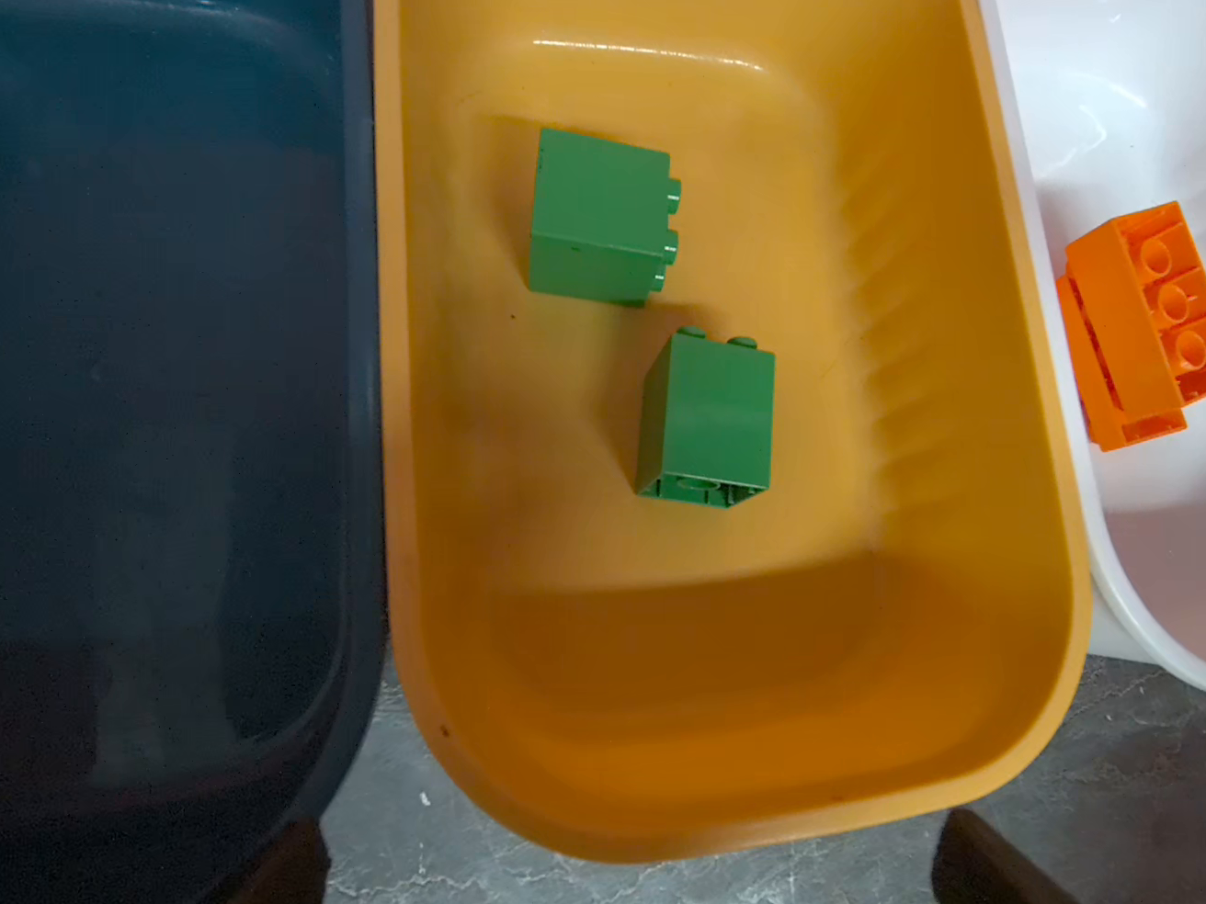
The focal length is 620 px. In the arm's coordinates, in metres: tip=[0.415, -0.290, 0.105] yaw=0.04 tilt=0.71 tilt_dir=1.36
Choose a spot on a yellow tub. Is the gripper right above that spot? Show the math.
Yellow tub: pixel (688, 681)
Spot straight below the gripper: (592, 803)
Offset right in the picture ≈ 0.039 m
Offset up in the picture ≈ 0.018 m
Picture right, in the arm's axes = (cos(yaw), sin(yaw)) = (cos(0.04), sin(0.04)) = (0.999, 0.040)
Picture up, in the arm's axes = (-sin(yaw), cos(yaw)) = (-0.040, 0.999)
Move = offset right × picture right + offset up × picture up = 0.039 × (0.999, 0.040) + 0.018 × (-0.040, 0.999) = (0.038, 0.020) m
Target = tip + move = (0.415, -0.290) + (0.038, 0.020) = (0.453, -0.270) m
Distance to move = √(0.038² + 0.020²) = 0.043 m
Lined up (within 0.02 m)? 0.043 ≥ 0.02, so no
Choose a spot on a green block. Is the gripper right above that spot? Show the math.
Green block: pixel (707, 387)
Spot straight below the gripper: (592, 803)
Offset right in the picture ≈ 0.036 m
Offset up in the picture ≈ 0.095 m
Picture right, in the arm's axes = (cos(yaw), sin(yaw)) = (cos(0.04), sin(0.04)) = (0.999, 0.040)
Picture up, in the arm's axes = (-sin(yaw), cos(yaw)) = (-0.040, 0.999)
Move = offset right × picture right + offset up × picture up = 0.036 × (0.999, 0.040) + 0.095 × (-0.040, 0.999) = (0.032, 0.096) m
Target = tip + move = (0.415, -0.290) + (0.032, 0.096) = (0.447, -0.194) m
Distance to move = √(0.032² + 0.096²) = 0.101 m
Lined up (within 0.02 m)? 0.101 ≥ 0.02, so no
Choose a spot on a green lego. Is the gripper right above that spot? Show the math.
Green lego: pixel (603, 249)
Spot straight below the gripper: (592, 803)
Offset right in the picture ≈ 0.006 m
Offset up in the picture ≈ 0.132 m
Picture right, in the arm's axes = (cos(yaw), sin(yaw)) = (cos(0.04), sin(0.04)) = (0.999, 0.040)
Picture up, in the arm's axes = (-sin(yaw), cos(yaw)) = (-0.040, 0.999)
Move = offset right × picture right + offset up × picture up = 0.006 × (0.999, 0.040) + 0.132 × (-0.040, 0.999) = (0.001, 0.132) m
Target = tip + move = (0.415, -0.290) + (0.001, 0.132) = (0.416, -0.158) m
Distance to move = √(0.001² + 0.132²) = 0.132 m
Lined up (within 0.02 m)? 0.132 ≥ 0.02, so no
